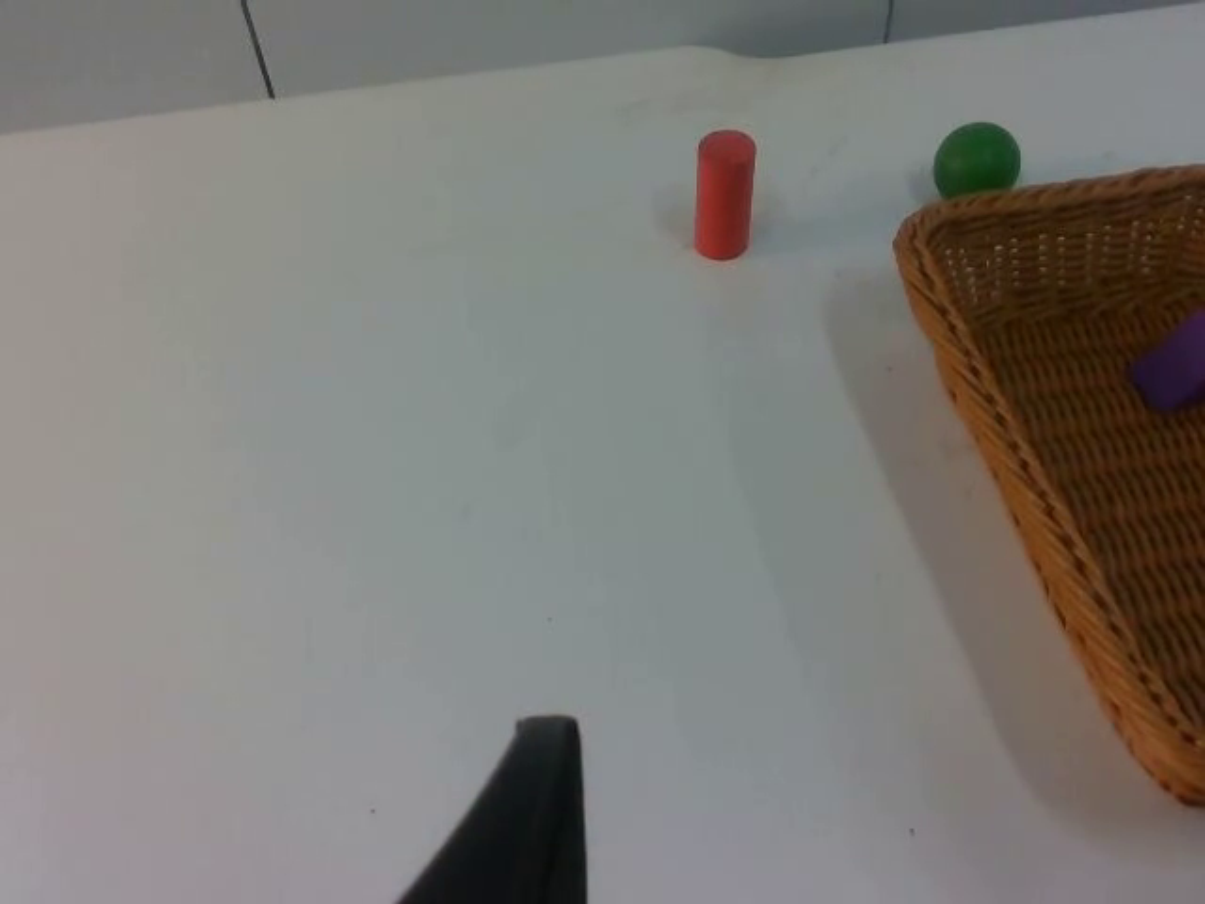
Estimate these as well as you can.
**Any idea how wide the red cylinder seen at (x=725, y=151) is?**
1.1 in.

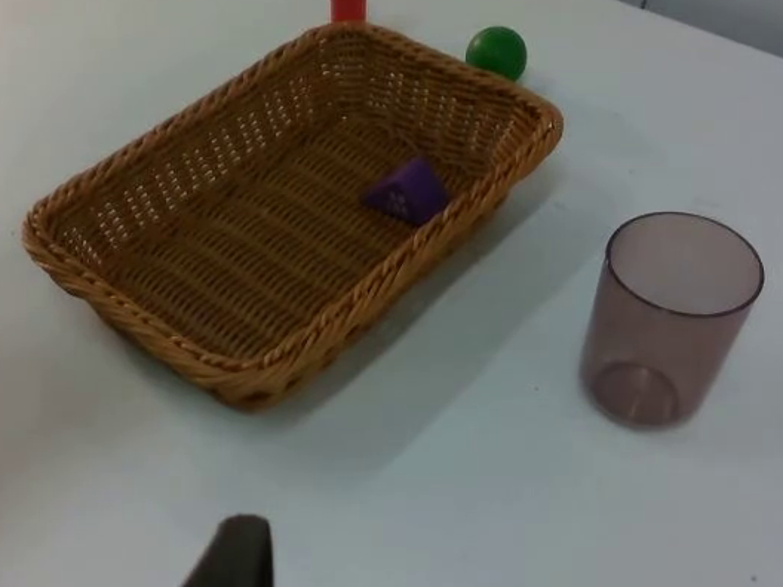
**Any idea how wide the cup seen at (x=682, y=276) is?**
2.6 in.

